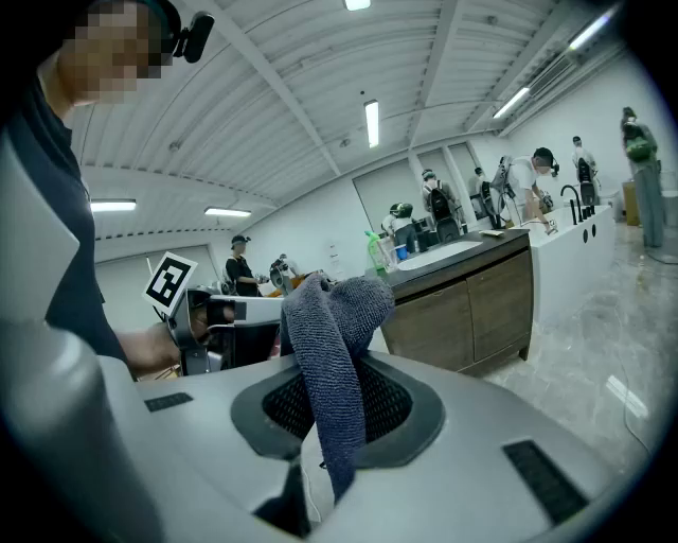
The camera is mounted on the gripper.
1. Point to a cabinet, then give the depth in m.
(478, 309), 0.5 meters
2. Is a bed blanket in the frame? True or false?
false
